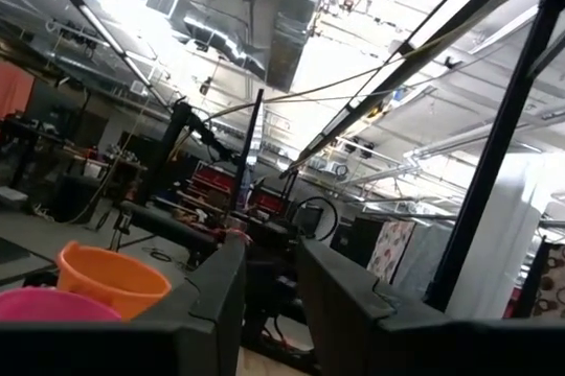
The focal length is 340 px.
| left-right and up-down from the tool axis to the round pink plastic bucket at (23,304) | left by 9.7 inches; down by 7.3 inches |
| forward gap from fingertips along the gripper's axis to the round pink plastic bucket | 8.0 inches |
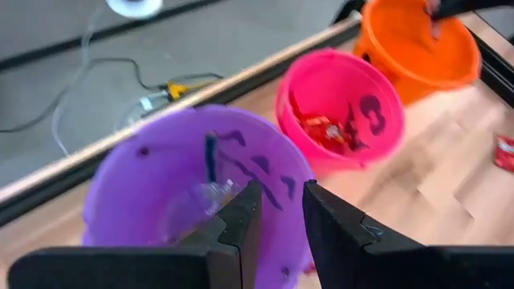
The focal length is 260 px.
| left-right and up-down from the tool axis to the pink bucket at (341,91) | right by 4.1 inches; up by 0.2 inches |
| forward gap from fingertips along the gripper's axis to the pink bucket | 10.6 inches |
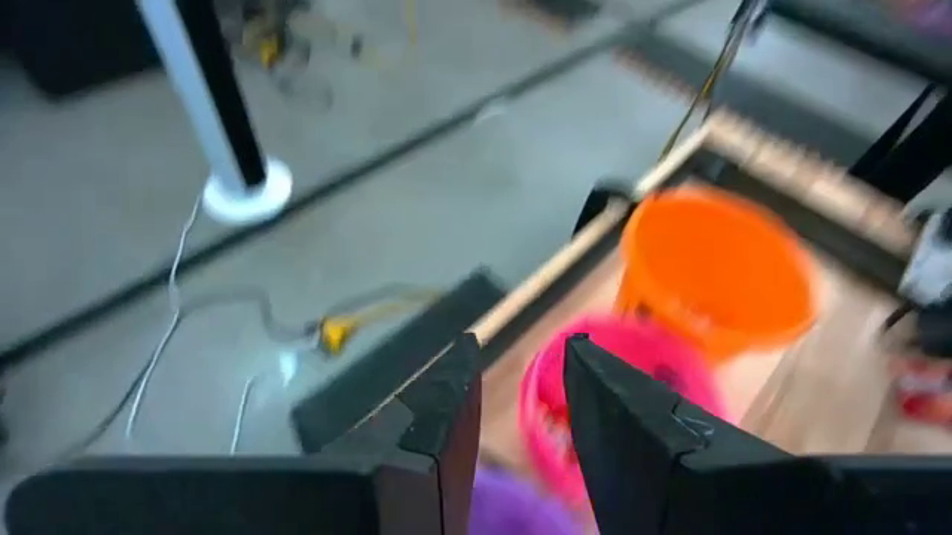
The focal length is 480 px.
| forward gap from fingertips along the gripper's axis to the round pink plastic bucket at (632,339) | 10.2 inches |
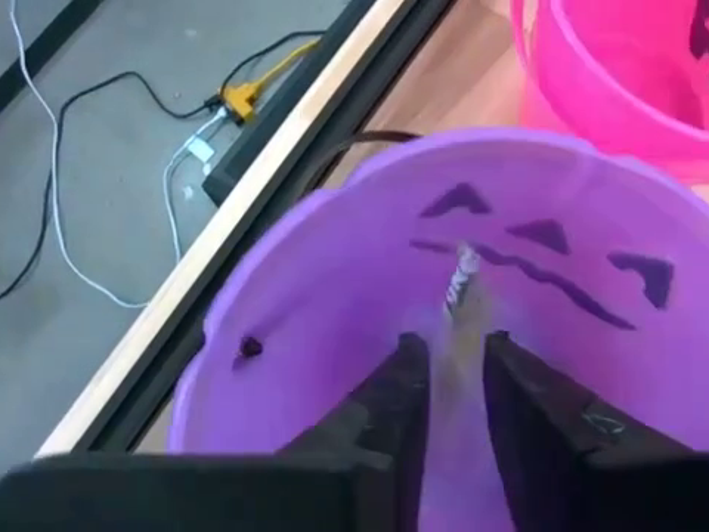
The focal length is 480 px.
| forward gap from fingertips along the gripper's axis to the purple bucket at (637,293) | 2.8 inches |
